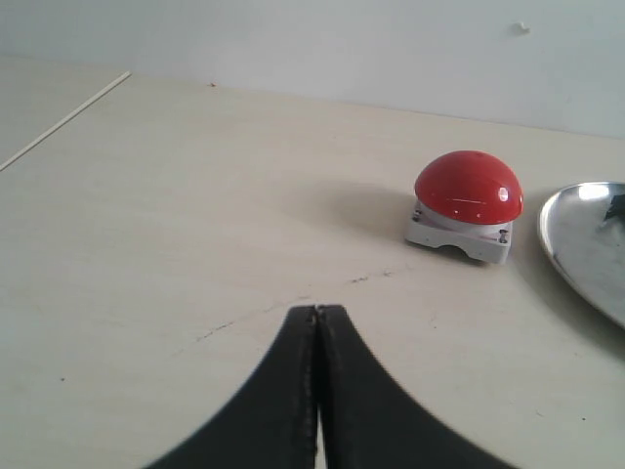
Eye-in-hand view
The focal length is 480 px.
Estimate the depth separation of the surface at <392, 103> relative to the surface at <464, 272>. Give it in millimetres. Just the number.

272

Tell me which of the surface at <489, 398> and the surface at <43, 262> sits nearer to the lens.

surface at <489, 398>

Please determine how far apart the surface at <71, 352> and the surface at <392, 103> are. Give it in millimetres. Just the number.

513

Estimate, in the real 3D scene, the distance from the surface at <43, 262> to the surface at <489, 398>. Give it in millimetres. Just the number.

339

